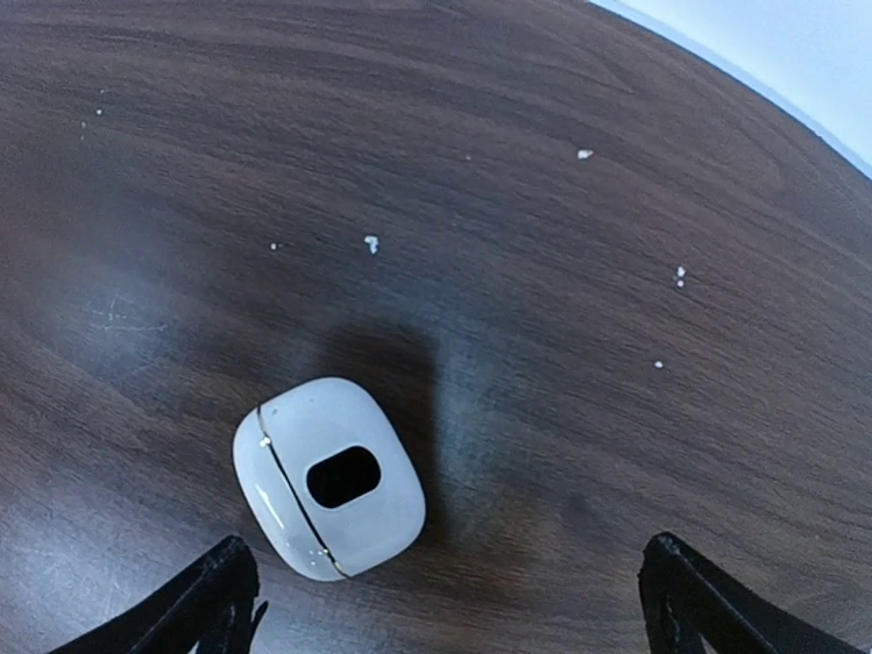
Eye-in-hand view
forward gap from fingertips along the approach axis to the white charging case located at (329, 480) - 0.8 in.
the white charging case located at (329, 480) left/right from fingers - 1.2 in to the left.
